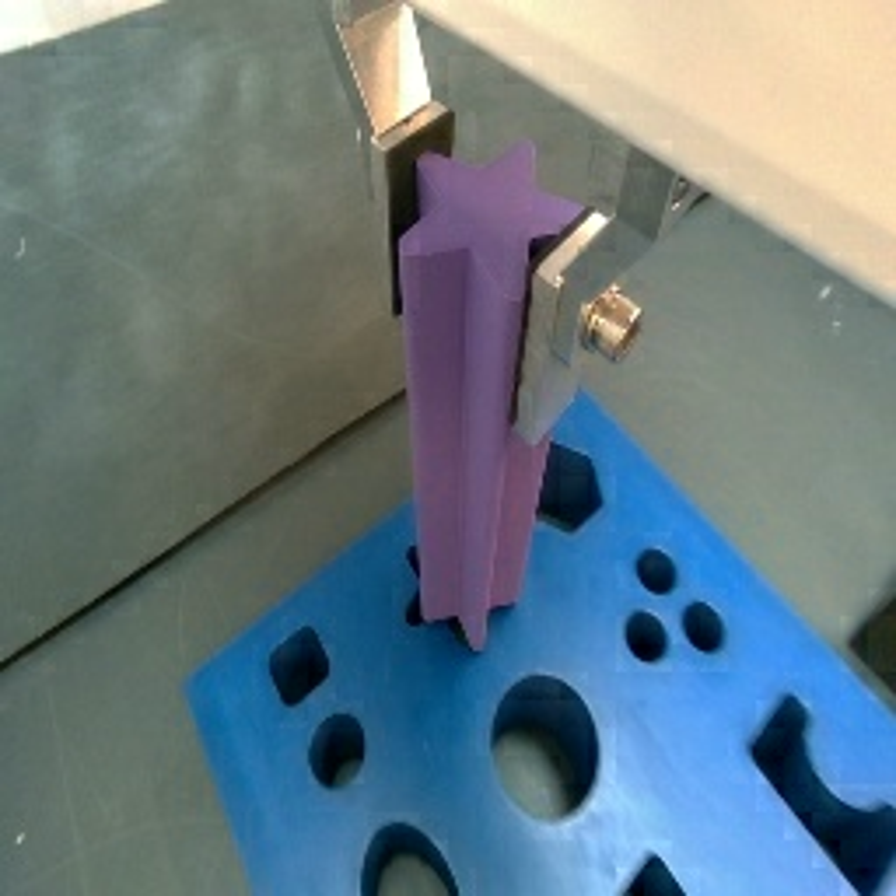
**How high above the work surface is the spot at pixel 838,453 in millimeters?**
0

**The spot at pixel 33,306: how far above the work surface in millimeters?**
95

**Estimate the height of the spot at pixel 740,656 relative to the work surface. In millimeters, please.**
50

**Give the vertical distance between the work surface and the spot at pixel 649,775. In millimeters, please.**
50

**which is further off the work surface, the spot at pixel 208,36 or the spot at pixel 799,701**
spot at pixel 208,36

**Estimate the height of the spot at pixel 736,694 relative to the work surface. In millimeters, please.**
50

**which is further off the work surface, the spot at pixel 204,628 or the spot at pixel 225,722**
spot at pixel 225,722

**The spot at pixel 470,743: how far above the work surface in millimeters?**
50

